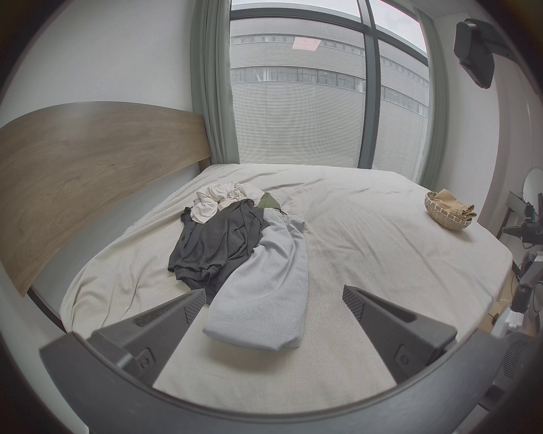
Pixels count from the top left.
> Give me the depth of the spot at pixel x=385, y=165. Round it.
133 centimeters
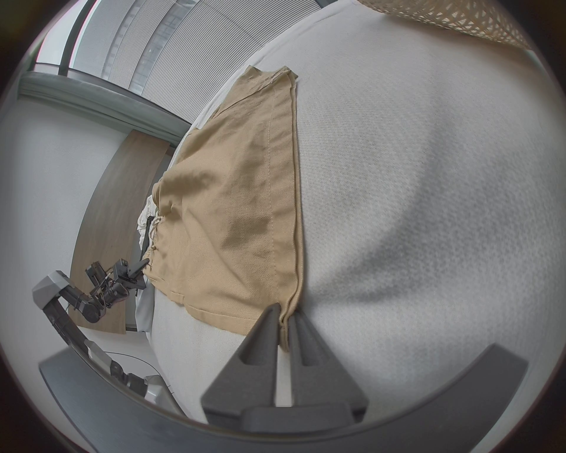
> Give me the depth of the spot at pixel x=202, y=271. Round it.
13 centimeters
